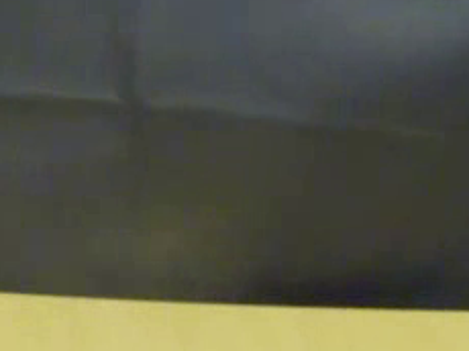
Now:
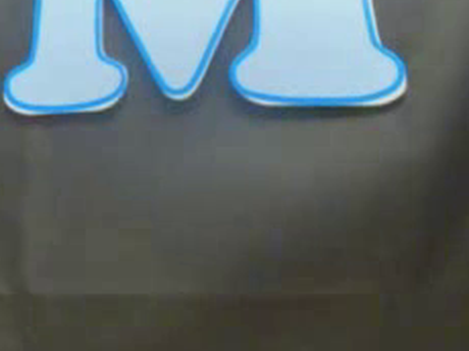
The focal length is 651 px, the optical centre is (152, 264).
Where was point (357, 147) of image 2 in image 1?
[442, 20]
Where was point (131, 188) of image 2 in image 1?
[240, 25]
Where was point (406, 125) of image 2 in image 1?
out of view
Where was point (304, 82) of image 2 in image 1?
out of view
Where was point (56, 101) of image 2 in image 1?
out of view
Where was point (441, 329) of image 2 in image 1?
out of view
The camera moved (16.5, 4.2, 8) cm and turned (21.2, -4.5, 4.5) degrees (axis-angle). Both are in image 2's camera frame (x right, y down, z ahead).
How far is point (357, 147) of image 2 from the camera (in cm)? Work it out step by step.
In image 1: (442, 20)
Lens distortion: too large to triangulate
Depth ~ 65.8 cm
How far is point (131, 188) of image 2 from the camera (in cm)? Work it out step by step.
In image 1: (240, 25)
Lens distortion: too large to triangulate
Depth ~ 67.0 cm
